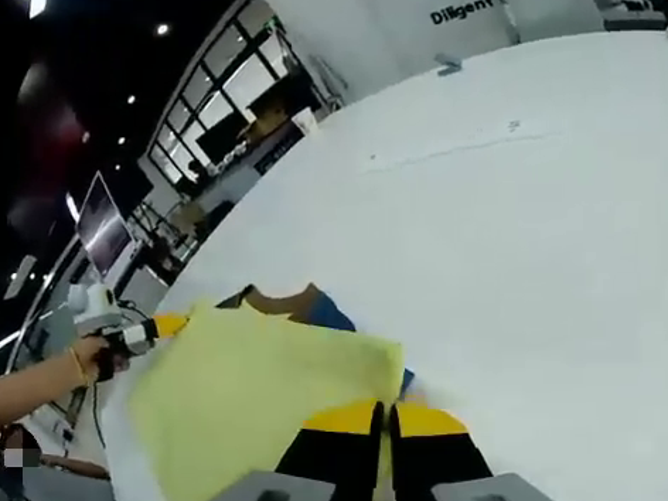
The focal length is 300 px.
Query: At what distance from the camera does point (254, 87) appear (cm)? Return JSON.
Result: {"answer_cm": 361.4}
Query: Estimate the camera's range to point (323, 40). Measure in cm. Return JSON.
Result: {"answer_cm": 208.8}
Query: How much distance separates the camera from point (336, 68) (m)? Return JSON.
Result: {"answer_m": 2.254}
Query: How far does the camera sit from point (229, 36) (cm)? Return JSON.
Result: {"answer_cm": 311.4}
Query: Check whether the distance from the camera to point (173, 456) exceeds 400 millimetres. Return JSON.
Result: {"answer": false}
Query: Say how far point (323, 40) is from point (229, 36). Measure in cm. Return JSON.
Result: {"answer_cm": 203.4}
